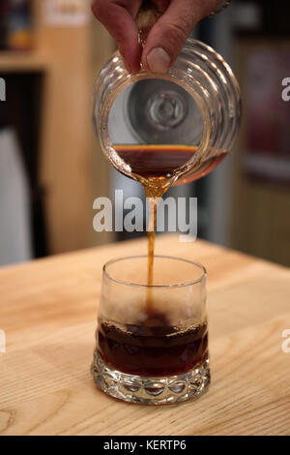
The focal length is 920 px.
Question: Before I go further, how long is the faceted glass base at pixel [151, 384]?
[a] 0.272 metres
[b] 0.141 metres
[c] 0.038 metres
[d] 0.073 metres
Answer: d

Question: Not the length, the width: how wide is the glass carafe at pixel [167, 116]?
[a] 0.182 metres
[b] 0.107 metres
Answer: b

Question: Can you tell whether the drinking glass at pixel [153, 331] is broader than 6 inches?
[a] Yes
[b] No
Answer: b

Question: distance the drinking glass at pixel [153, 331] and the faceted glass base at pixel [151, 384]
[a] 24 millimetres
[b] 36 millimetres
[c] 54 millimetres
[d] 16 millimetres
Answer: b

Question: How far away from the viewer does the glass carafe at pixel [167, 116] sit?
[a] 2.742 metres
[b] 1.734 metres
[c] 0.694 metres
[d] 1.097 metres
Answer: c

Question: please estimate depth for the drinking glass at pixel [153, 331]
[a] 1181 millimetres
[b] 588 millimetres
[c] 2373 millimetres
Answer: b

